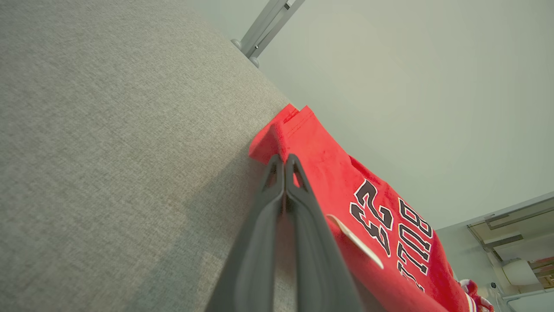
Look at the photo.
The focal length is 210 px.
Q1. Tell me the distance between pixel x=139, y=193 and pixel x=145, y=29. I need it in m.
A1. 0.156 m

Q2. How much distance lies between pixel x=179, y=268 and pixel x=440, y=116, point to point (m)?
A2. 0.717 m

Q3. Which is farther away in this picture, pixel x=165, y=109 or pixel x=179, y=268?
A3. pixel x=165, y=109

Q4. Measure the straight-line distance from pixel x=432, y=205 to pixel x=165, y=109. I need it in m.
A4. 0.897 m

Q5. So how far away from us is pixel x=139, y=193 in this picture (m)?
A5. 0.116 m

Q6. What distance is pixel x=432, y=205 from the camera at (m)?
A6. 0.743 m

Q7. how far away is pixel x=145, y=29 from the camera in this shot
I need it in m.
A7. 0.186 m

